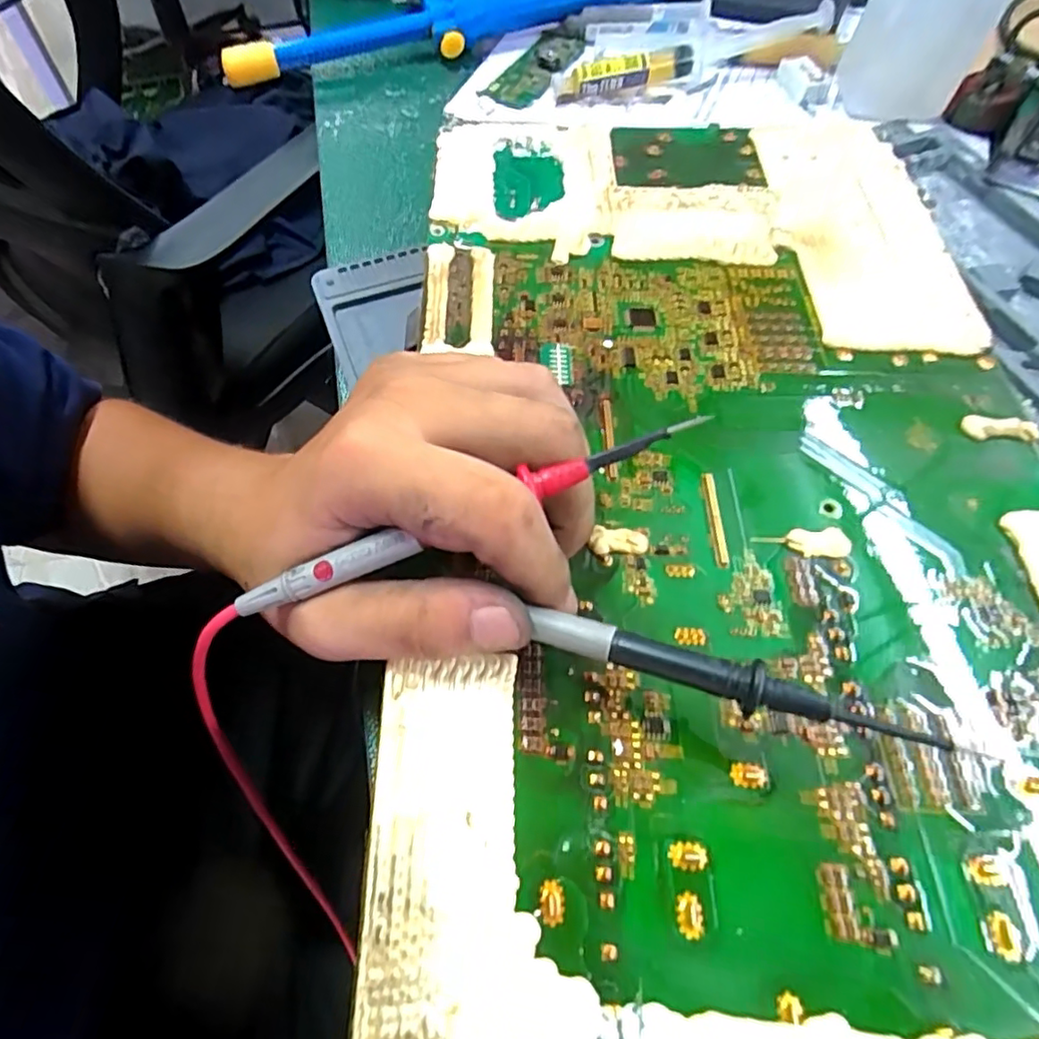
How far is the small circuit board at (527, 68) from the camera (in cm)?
39.3
